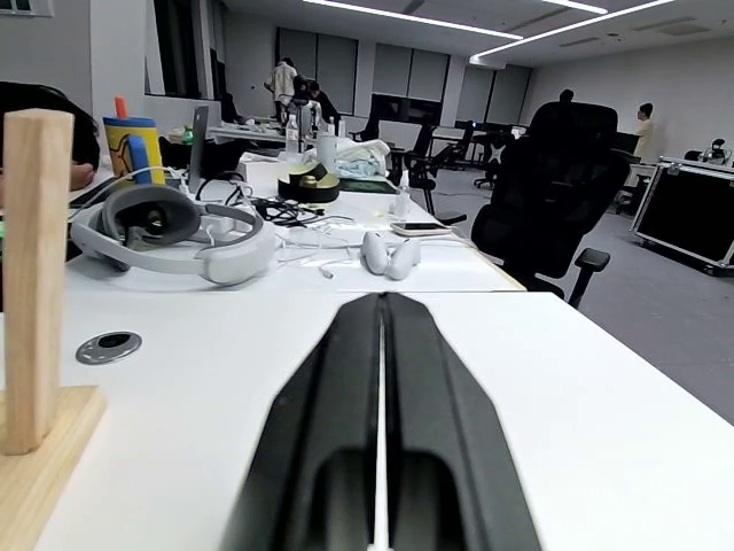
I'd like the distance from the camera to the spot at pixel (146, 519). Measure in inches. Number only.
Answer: 9.0
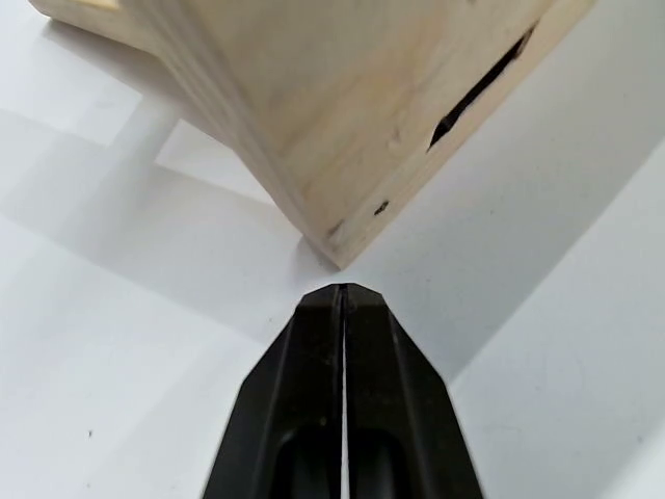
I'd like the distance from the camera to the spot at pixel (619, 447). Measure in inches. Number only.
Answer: 3.1
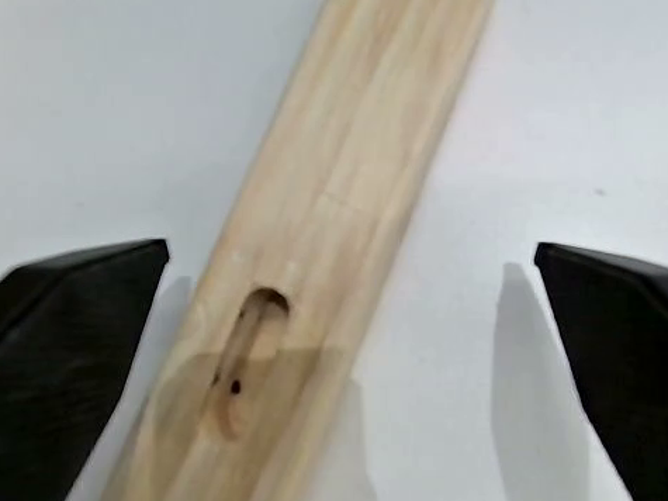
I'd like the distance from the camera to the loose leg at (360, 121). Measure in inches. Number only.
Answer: 4.0
